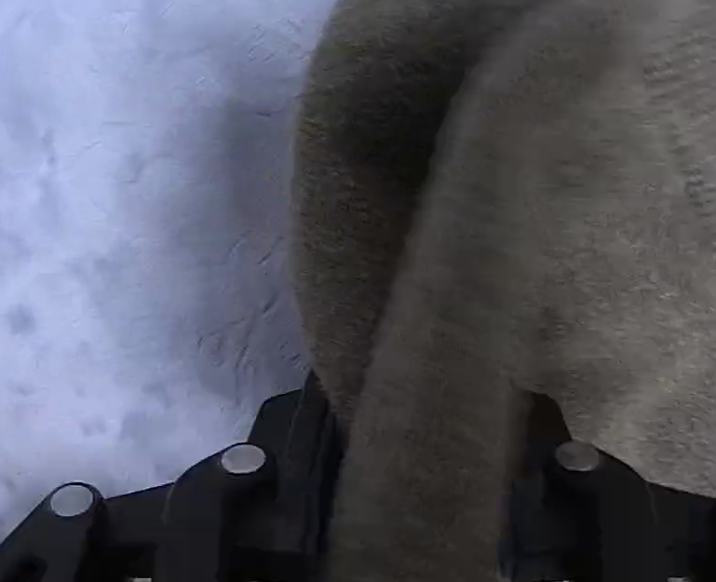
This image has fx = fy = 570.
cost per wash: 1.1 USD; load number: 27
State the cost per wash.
The cost per wash is 1.1 USD.
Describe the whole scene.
A fuzzy, brownish-grey piece of fabric fills the middle and right of the view, with a thick fold running down between two black gripper fingers. To the left is a pale, bluish-white surface with faint wrinkles and darker smudges. The gripper's black linkages, with round silver pins, span the bottom of the view.
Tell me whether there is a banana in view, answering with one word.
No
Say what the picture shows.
The picture shows a black robotic gripper with its fingers around a fold of fuzzy brownish-grey fabric, next to a pale bluish-white surface.
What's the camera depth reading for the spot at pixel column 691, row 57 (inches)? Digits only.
4.0
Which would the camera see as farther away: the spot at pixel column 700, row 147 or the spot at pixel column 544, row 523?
spot at pixel column 700, row 147
